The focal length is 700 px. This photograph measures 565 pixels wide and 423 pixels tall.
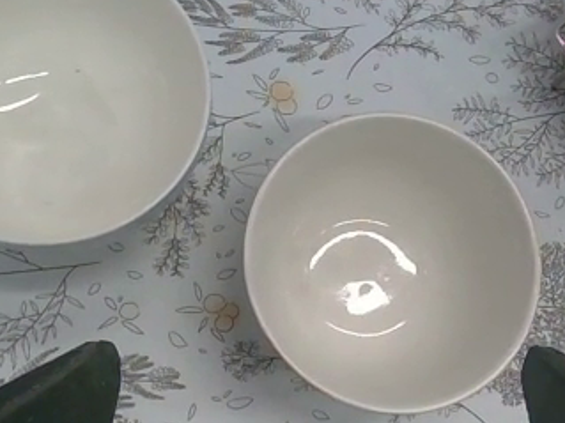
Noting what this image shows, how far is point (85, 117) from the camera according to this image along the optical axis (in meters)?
0.311

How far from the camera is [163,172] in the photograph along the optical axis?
27.2 centimetres

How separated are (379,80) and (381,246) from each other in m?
0.085

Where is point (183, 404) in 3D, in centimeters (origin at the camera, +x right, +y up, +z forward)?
(-4.3, -8.3, 29.6)

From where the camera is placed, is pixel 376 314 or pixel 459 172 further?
pixel 376 314

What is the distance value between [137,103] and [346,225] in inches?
4.12

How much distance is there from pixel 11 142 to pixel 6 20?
49mm

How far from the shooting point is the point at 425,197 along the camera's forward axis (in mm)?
304

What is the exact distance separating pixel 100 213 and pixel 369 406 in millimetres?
138

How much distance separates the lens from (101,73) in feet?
1.017

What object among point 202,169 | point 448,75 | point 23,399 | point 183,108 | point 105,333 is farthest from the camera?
point 448,75

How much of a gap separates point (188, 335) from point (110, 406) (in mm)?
159

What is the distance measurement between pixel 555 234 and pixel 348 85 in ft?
0.415

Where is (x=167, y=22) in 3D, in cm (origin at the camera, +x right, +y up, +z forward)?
(-4.4, 7.2, 27.7)

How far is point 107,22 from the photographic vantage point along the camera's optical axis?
0.294 metres

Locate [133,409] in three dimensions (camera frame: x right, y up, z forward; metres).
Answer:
(-0.063, -0.084, 0.293)

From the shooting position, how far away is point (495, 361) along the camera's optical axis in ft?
0.834

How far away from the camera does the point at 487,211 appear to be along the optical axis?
0.283 metres

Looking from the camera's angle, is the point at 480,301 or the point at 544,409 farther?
the point at 480,301

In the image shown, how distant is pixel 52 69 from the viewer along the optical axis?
309 mm

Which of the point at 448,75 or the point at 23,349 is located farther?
the point at 448,75

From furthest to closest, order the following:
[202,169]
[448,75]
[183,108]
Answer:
1. [448,75]
2. [202,169]
3. [183,108]

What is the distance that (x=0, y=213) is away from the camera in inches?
11.11
